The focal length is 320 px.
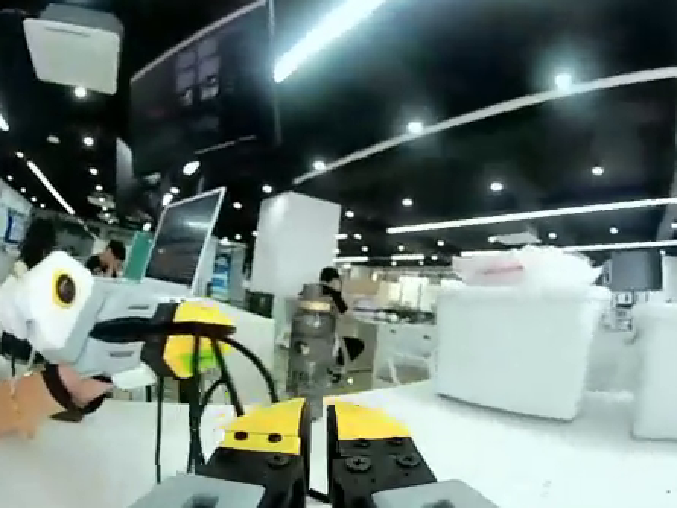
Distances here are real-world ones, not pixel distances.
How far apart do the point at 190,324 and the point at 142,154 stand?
0.864 meters

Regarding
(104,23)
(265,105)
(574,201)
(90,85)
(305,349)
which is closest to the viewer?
(305,349)

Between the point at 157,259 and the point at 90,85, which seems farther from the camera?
the point at 90,85

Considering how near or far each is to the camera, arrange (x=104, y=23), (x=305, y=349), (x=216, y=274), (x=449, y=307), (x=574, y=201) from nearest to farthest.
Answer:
(x=305, y=349), (x=449, y=307), (x=104, y=23), (x=574, y=201), (x=216, y=274)

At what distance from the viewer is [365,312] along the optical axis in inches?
146.21

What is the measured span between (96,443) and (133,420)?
0.328ft

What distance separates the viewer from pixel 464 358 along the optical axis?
2.185ft

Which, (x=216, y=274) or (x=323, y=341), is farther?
(x=216, y=274)

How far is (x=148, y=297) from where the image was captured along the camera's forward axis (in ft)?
0.760

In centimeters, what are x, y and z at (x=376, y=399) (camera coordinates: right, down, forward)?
(9.0, 33.5, 68.7)

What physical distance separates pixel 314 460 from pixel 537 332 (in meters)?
0.469

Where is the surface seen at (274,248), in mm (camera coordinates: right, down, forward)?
(-997, -82, 4972)

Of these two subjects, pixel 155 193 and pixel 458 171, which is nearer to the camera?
pixel 155 193

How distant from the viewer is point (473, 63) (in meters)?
2.220

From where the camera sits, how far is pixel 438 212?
5416mm

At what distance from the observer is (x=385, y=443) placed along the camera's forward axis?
0.078 metres

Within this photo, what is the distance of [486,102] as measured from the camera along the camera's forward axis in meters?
2.668

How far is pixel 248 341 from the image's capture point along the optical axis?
208.2 cm

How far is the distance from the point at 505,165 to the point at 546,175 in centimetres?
66.4

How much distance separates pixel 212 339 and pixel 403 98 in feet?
10.644

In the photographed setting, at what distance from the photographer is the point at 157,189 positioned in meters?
1.583

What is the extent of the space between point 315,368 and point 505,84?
296.3cm

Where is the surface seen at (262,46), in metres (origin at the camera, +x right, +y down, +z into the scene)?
(-0.157, -0.437, 0.562)
